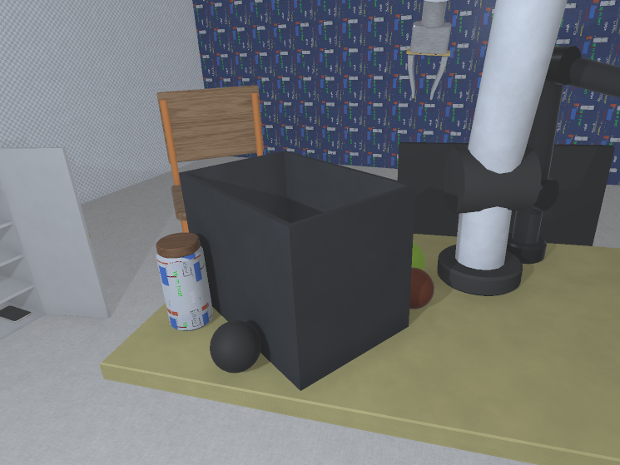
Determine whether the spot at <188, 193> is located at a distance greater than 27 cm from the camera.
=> Yes
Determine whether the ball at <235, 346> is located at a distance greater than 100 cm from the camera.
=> No
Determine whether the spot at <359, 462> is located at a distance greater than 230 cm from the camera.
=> No
